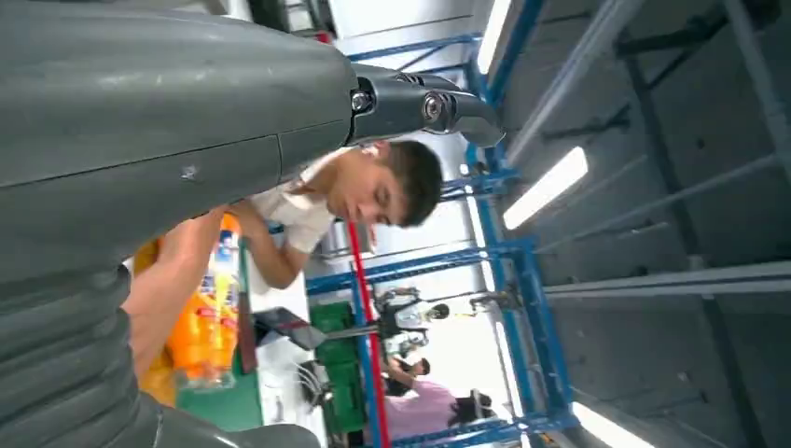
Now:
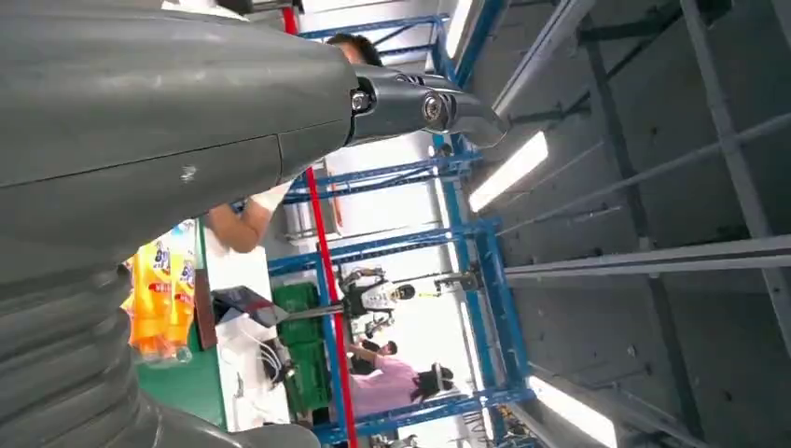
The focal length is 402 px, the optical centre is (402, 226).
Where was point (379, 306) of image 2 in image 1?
[413, 326]
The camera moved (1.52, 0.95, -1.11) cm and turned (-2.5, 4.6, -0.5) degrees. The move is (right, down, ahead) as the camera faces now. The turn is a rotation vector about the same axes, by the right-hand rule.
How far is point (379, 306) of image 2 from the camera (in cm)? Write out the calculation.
In image 1: (413, 326)
Lens distortion: small
Without the rotation = (413, 326) rotated by (2.5, -4.6, 0.5) degrees = (380, 308)
Disparity in y = 308 − 306 = 2 px, too small to triangulate
Depth ≈ 337.9 cm
